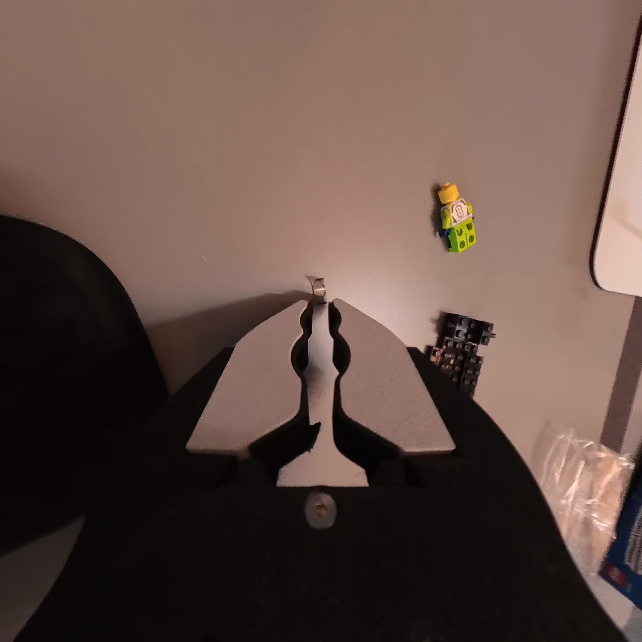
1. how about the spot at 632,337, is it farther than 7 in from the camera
Yep.
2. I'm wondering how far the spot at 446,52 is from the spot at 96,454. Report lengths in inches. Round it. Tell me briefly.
Best guess: 10 in.
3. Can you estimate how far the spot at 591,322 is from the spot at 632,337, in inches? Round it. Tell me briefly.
Estimated: 3 in.
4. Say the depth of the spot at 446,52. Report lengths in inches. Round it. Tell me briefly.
6 in or so.
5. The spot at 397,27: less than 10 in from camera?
Yep.
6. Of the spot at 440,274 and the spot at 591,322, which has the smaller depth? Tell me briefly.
The closer one is the spot at 440,274.
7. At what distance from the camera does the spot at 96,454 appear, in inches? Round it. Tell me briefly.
Estimated at 4 in.
